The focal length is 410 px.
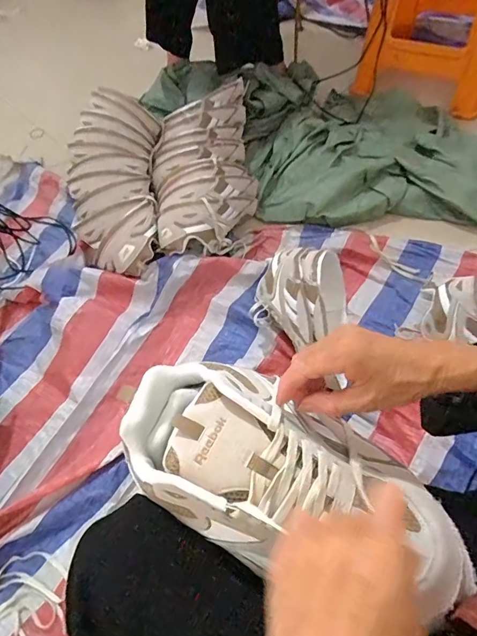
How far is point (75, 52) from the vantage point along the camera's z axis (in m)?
1.46

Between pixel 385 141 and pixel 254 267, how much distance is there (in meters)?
0.56

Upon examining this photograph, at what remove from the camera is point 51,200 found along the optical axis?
3.548 feet

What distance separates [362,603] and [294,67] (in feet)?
4.13

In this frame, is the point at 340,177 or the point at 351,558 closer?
the point at 351,558

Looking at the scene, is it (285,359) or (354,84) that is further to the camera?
(354,84)

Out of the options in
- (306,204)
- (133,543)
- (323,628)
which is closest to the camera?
(323,628)

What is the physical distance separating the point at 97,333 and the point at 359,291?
1.828 ft

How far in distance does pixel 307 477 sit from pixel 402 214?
0.82m

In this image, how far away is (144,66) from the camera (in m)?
1.44

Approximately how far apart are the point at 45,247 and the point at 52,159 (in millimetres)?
434

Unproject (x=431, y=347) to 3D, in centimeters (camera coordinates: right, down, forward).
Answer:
(14.8, 2.3, 31.6)

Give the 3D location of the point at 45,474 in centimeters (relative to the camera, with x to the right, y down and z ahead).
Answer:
(-31.6, 25.7, 67.4)

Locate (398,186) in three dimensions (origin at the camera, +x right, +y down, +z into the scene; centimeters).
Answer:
(36.9, -30.4, 95.0)

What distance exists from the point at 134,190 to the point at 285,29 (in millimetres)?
668

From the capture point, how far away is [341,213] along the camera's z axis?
3.114 ft

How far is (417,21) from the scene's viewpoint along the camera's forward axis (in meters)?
1.31

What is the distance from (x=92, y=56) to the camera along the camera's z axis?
4.748 feet

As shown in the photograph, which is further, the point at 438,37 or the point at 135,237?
the point at 438,37

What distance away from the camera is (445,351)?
314 millimetres

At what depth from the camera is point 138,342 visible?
0.82 m

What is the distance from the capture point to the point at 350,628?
178 millimetres

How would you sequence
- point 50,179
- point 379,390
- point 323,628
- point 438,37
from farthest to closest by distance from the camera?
1. point 438,37
2. point 50,179
3. point 379,390
4. point 323,628
